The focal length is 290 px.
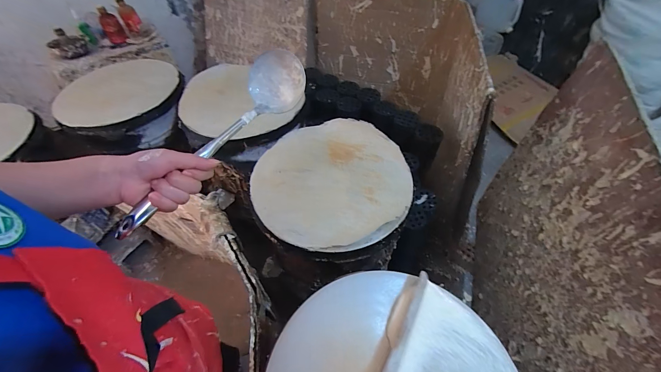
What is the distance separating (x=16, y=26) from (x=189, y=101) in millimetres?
1351

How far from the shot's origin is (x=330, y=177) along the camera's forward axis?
69.9 centimetres

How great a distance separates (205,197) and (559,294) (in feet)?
3.007

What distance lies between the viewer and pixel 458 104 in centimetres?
110.1

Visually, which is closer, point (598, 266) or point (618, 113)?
point (598, 266)

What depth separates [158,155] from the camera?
34.3 cm

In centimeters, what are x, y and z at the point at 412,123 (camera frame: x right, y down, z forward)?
(31.3, -23.7, 109.2)

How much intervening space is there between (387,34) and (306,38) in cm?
40.3

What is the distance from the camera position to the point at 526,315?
78.4cm

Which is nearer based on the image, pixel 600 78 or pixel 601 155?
pixel 601 155

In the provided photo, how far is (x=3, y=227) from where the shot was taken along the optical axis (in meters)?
0.221

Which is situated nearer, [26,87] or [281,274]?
[281,274]

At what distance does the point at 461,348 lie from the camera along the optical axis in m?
0.457

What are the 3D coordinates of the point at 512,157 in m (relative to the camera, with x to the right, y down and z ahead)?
(0.791, -0.123, 1.249)

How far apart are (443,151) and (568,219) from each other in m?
0.604

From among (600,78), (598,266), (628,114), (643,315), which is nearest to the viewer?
(643,315)

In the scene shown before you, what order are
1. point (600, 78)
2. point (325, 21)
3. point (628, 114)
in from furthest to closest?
point (325, 21) > point (600, 78) > point (628, 114)

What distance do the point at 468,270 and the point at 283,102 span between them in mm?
1375

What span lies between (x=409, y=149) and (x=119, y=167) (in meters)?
0.933

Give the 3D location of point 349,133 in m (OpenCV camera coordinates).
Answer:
(0.053, -0.142, 0.785)

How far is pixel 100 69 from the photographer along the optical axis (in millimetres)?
1100

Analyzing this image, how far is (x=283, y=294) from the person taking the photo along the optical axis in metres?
1.283

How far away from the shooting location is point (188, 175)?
36.6 cm
